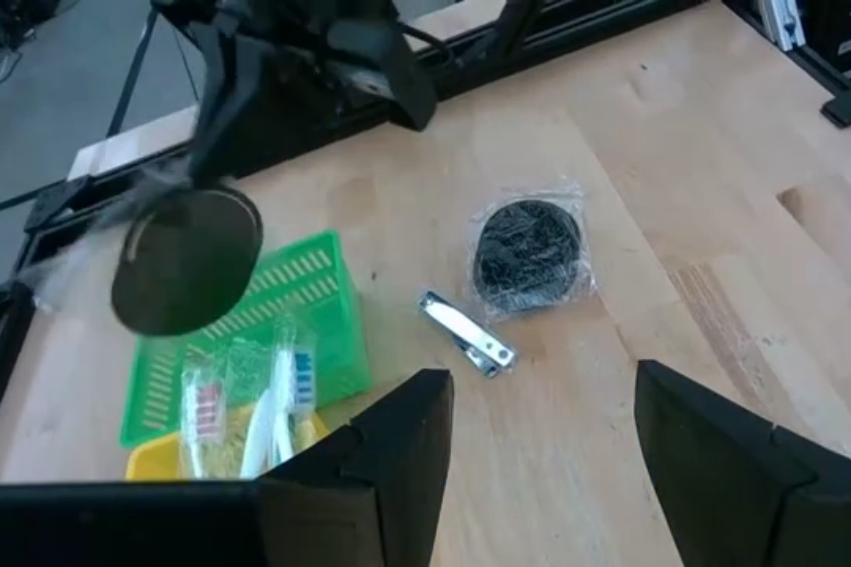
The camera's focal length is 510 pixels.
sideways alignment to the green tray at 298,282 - left by 156 millimetres
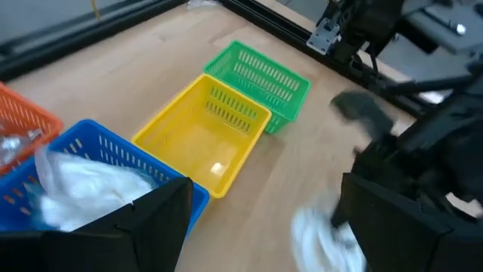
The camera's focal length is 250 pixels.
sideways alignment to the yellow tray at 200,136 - left by 72 millimetres
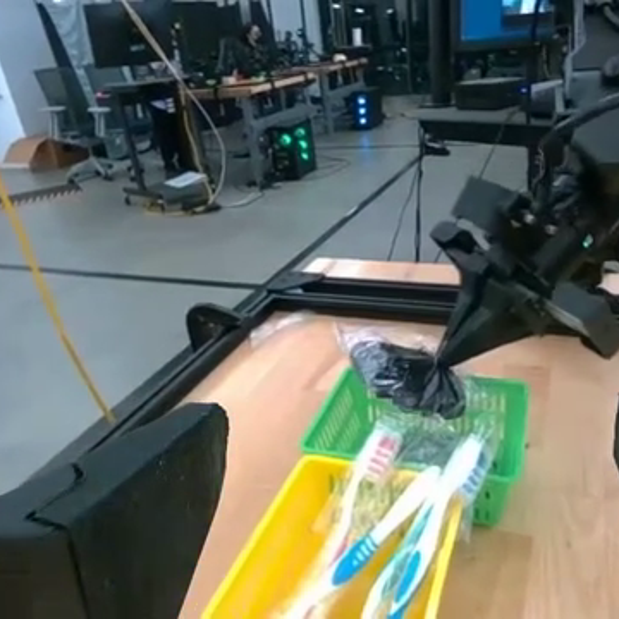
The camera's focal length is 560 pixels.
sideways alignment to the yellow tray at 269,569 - left by 69 millimetres
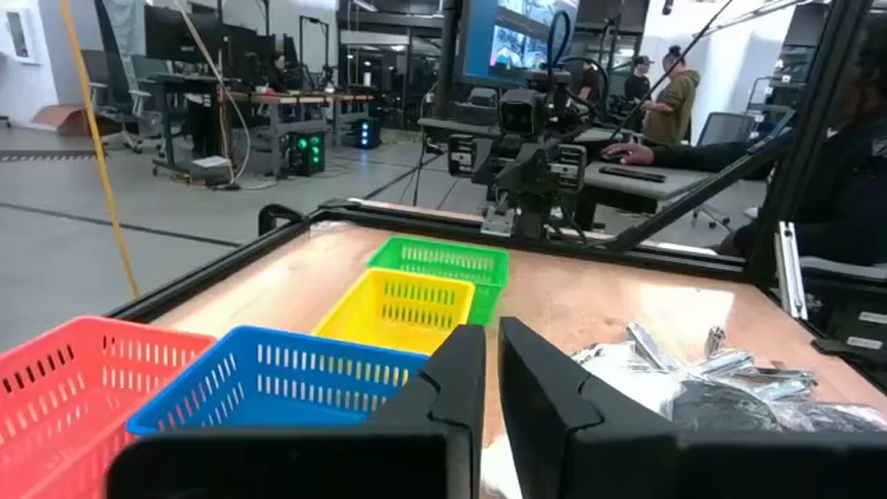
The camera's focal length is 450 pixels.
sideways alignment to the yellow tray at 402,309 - left by 58 millimetres
